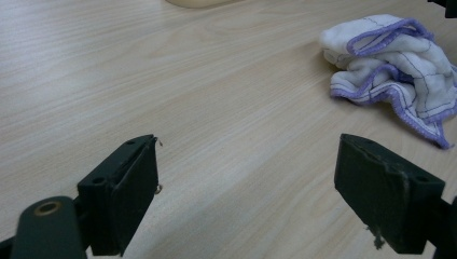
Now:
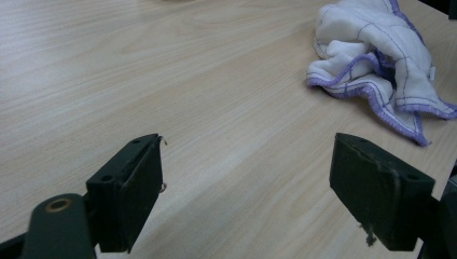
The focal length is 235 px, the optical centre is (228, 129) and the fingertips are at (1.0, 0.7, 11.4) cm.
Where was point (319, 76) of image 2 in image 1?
[343, 86]
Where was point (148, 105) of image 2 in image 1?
[174, 107]
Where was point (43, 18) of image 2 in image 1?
[78, 26]
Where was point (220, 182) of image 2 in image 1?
[244, 181]
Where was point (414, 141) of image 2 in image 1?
[436, 144]
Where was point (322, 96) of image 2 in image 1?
[344, 102]
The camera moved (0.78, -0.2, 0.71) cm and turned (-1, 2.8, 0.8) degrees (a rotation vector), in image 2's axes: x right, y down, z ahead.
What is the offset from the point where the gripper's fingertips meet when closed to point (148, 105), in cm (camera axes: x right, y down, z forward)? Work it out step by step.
Match in image 1: (174, 107)
Lens distortion: small, but the point shifts too little to triangulate reliably
Depth by eye: about 16.3 cm
Right of the camera = (x - centre x) * depth / focal length = (148 - 228) * 16.3 / 235 = -5.5 cm
Down from the camera = (y - centre y) * depth / focal length = (105 - 129) * 16.3 / 235 = -1.7 cm
Offset = (right, down, depth) - fingertips = (-5.5, -1.7, 16.3) - (1.0, 0.7, 11.4) = (-6.5, -2.4, 4.9) cm
Is that point where the fingertips would close? no
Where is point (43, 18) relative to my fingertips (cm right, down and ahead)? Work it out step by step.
Match in image 1: (78, 26)
Lens distortion: small
With the camera's turn undone = (78, 26) rotated by (1, -2.8, -0.8) degrees = (58, 20)
Disparity in x = 58 - 43 = 15 px
Pixels from centre = 58 - 228 = -170 px
Depth = (focal length * move right - pixels from centre * move ahead) / disparity = (235 * 0.78 - (-170) * 0.71) / 15 = (183.3 - (-120.7)) / 15 = 304 / 15 = 20.3 cm
Right of the camera: about -16.2 cm
Down from the camera: about -9.7 cm
Offset = (right, down, depth) - fingertips = (-16.2, -9.7, 20.3) - (1.0, 0.7, 11.4) = (-17.2, -10.4, 8.9) cm
Is that point where the fingertips would close? no
